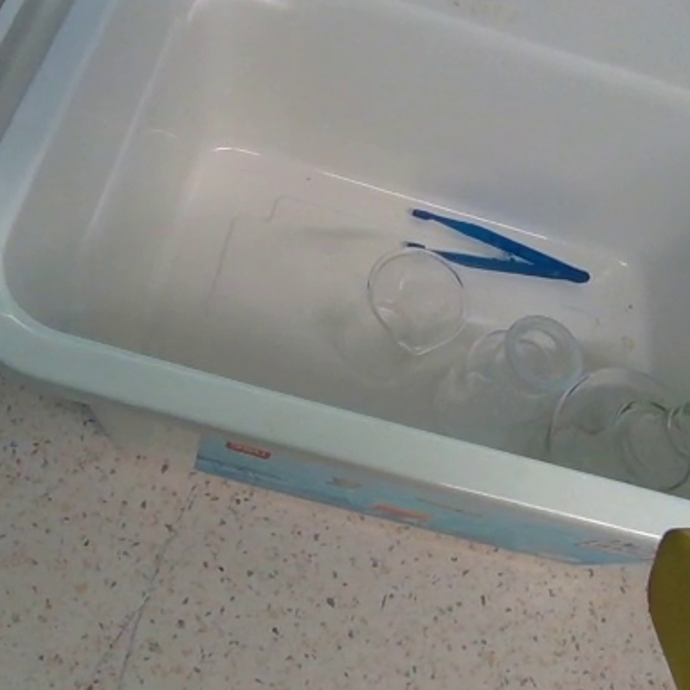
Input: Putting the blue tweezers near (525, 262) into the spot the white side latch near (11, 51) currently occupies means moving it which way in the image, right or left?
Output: left
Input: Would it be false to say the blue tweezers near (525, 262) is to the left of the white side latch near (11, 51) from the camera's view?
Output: yes
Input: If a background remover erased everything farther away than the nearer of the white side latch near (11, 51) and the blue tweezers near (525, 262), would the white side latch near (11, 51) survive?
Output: yes
